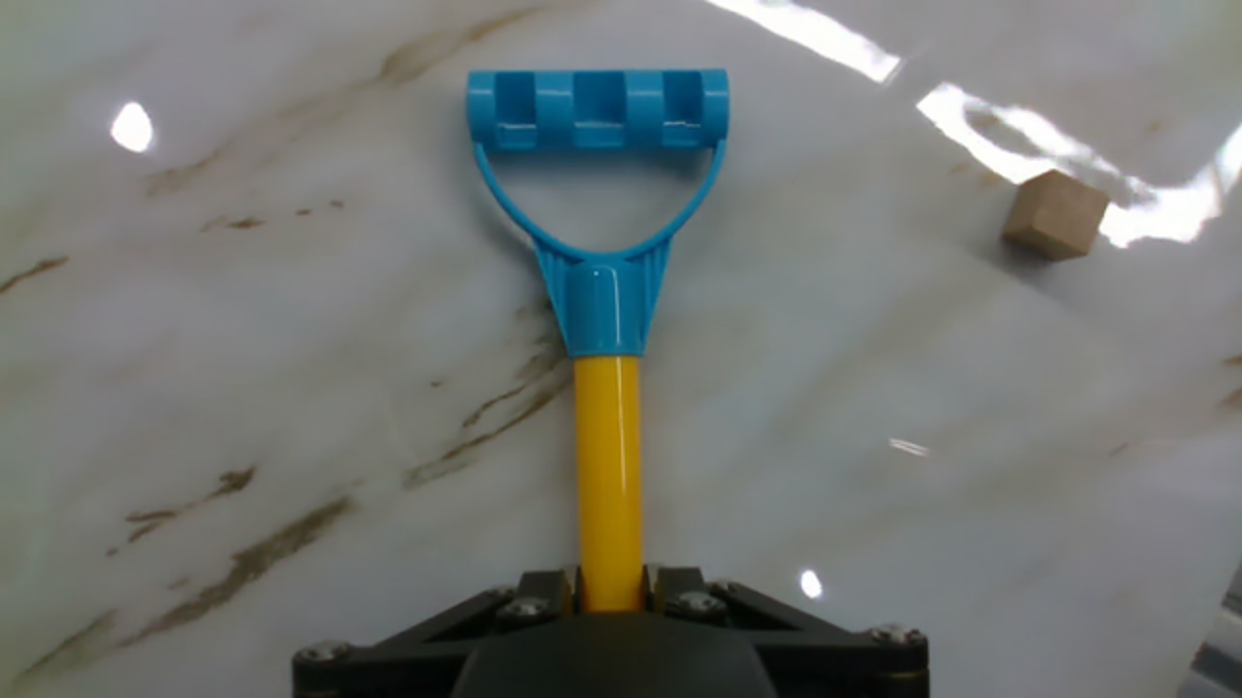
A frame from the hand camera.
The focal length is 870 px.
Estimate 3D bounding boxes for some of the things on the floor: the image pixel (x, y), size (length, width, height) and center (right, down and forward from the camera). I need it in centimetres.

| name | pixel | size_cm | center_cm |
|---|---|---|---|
| wooden cube | [1056, 216] | [2.1, 2.1, 1.8] | [13.0, -4.0, 26.6] |

